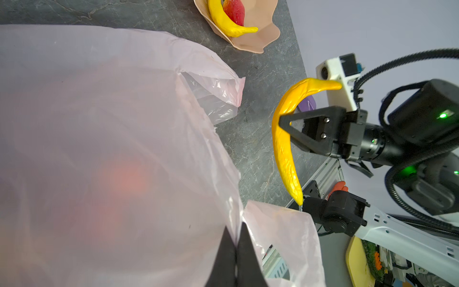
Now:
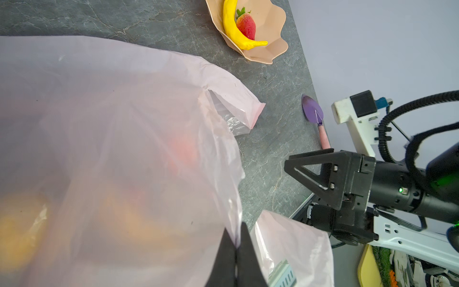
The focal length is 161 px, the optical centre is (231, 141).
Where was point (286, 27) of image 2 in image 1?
[278, 11]
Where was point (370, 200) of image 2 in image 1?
moved
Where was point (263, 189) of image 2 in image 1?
[255, 185]
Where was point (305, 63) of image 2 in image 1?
[298, 50]
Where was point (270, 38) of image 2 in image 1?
[260, 23]
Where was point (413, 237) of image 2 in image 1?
[400, 229]
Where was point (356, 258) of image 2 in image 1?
[345, 244]
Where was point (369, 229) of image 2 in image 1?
moved
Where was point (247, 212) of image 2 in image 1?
hidden
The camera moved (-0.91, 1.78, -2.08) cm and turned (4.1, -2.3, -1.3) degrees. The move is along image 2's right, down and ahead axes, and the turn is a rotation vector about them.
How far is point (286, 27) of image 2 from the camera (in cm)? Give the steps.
Match in image 1: (278, 11)
Lens distortion: small, but non-square pixels can throw off triangulation
Estimated depth ≈ 56.3 cm
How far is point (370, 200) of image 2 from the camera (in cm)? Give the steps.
Match in image 1: it moved, so can't triangulate
Estimated depth ≈ 19.4 cm
